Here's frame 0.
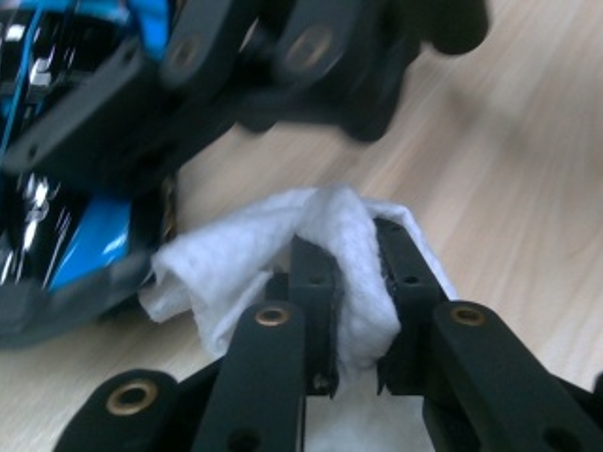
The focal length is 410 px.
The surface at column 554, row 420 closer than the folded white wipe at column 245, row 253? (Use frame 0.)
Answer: yes
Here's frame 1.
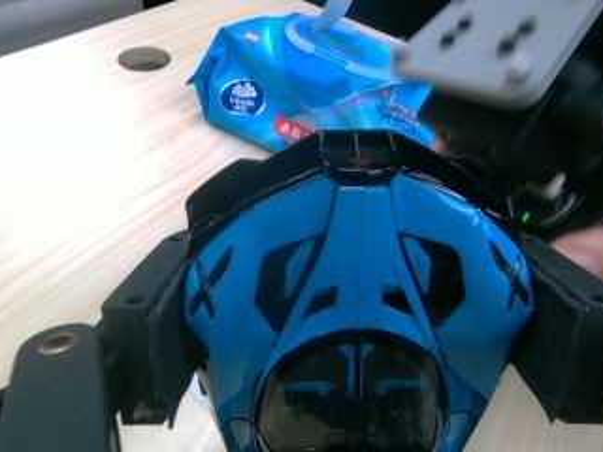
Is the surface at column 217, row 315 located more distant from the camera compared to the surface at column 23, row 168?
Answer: no
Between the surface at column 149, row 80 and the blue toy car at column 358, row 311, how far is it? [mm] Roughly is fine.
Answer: About 377mm.
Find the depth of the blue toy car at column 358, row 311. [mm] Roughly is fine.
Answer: Around 68mm.
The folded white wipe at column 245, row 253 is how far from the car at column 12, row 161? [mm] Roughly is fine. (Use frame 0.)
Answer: Just about 47mm.
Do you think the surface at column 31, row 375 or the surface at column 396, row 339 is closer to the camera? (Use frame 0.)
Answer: The surface at column 396, row 339 is closer.
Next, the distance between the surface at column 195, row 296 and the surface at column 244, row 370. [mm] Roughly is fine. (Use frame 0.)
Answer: Somewhere around 29mm.
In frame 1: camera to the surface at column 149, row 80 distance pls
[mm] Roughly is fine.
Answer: Approximately 379mm.
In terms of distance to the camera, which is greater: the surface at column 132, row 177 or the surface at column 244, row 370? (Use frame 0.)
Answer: Probably the surface at column 132, row 177.
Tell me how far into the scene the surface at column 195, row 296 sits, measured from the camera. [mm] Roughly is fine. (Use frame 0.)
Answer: Roughly 82mm.
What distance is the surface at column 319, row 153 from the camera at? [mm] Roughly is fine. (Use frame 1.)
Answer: I'd estimate 69mm.
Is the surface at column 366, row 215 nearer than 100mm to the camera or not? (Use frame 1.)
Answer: yes
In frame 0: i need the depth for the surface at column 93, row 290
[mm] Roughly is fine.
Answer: Estimated at 80mm.
